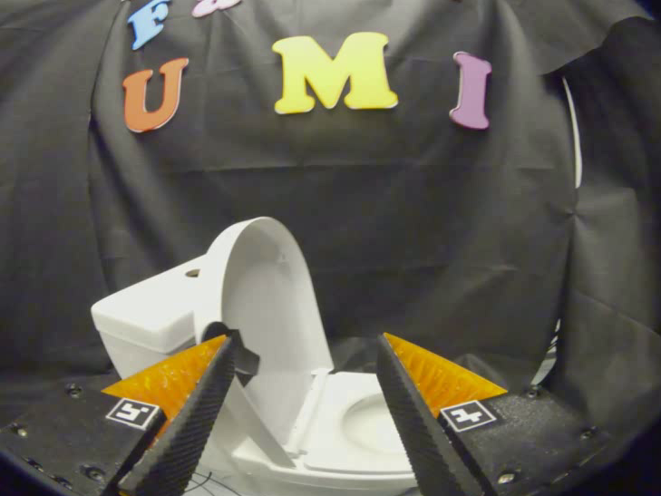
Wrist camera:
Does the point at x=240, y=152 lie beyond 0.4 metres of the camera? True or false?
True
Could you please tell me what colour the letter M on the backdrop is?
The letter M is yellow.
Checking: how far is the open seat at x=358, y=427 from my camera right now, in meters? Tell me briefly.
Roughly 0.488 metres.
Is the distance from the camera to the small white toilet at x=304, y=432 smaller than the distance from the camera to the point at x=296, y=114? True or false?
True
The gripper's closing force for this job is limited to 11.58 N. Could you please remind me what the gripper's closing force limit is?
11.58 N
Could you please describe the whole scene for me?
A white toilet with its cover raised stands in front of a dark cloth backdrop decorated with colourful letters. Two gripper fingers with orange and black parts reach in from the lower left and lower right.
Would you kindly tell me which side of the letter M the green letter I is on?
The letter I is to the right of the M, but it is purple rather than green.
